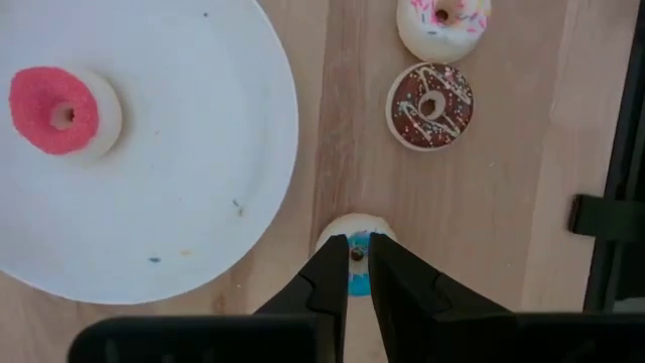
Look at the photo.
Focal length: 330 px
The camera is separated from the small whitish donut at (441,24) by 17cm.
The real width of the small brown donut at (430,100) is roughly 5cm.
